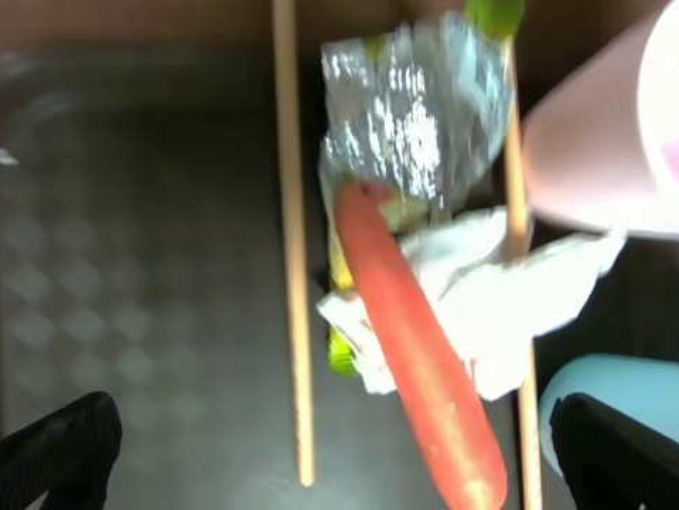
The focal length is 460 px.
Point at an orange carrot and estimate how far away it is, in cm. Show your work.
Pixel: (415, 340)
Edges: (387, 360), (444, 337)
Size in pixels = √((444 - 387)² + (360 - 337)²) = 61 px
Physical size ≈ 2.4 cm
Depth = focal length · physical size / size in pixels = 460 · 2.4 / 61 = 18.1 cm
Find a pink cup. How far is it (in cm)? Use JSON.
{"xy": [676, 129], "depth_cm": 17.9}
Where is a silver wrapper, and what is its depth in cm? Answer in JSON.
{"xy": [415, 114], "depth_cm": 17.4}
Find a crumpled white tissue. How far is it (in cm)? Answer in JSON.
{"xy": [528, 299], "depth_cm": 18.0}
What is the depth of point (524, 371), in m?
0.185
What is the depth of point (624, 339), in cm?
21.6
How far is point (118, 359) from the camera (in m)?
0.175
